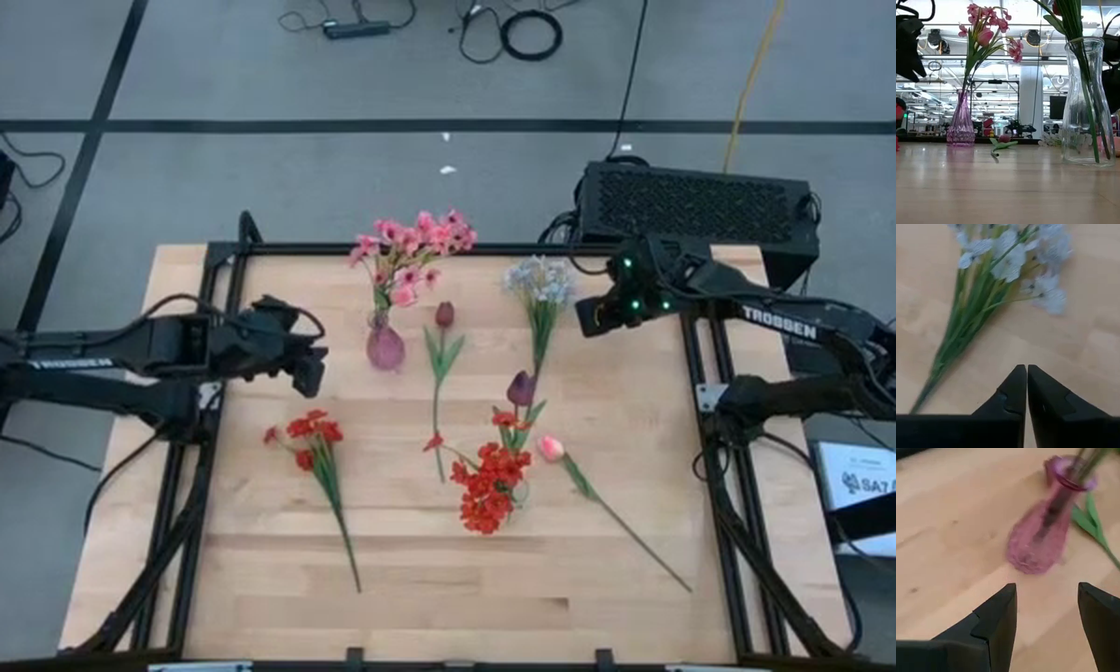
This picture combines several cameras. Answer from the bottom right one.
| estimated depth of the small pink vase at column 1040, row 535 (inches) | 8.9 |
